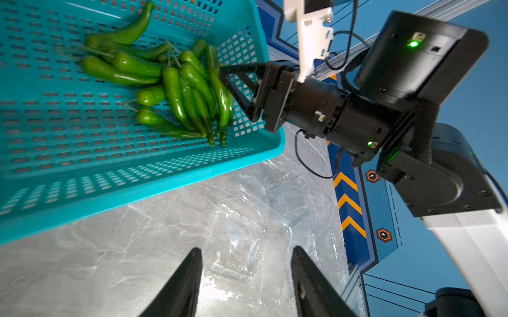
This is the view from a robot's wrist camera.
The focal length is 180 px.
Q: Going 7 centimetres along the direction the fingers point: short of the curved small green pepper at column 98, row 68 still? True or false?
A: True
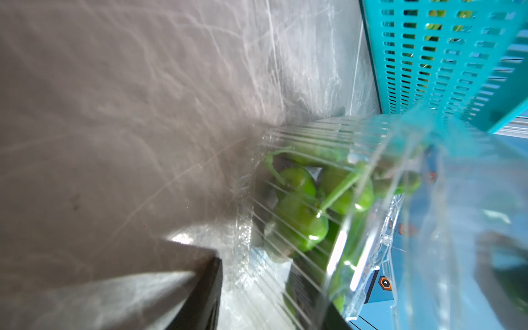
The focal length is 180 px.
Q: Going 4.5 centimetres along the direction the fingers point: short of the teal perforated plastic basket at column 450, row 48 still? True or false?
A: True
